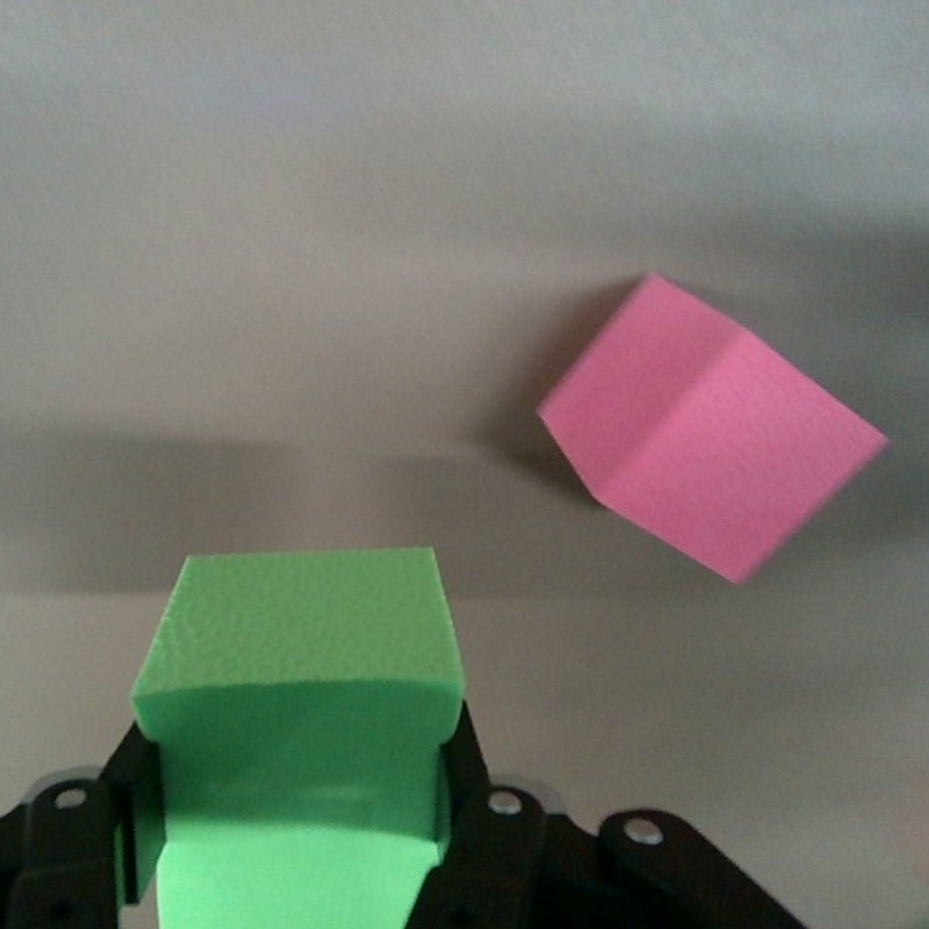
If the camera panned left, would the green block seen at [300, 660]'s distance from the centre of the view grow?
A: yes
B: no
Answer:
B
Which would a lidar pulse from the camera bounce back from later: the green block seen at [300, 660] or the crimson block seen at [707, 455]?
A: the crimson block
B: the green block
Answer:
A
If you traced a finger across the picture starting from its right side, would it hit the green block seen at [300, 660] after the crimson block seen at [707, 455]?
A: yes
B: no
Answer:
A
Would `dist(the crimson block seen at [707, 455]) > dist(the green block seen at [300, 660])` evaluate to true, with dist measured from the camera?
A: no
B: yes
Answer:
B
